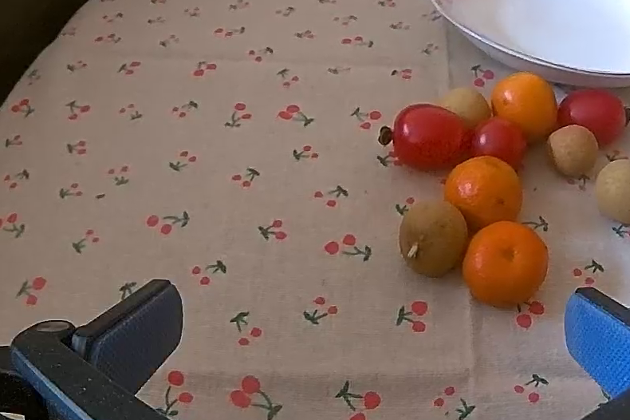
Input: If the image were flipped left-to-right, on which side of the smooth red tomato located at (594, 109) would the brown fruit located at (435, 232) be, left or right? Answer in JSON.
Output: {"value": "right"}
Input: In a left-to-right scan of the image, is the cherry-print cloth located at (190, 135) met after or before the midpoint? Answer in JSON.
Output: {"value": "before"}
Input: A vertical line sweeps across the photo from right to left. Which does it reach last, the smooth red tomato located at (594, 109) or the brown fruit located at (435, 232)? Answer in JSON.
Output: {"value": "the brown fruit"}
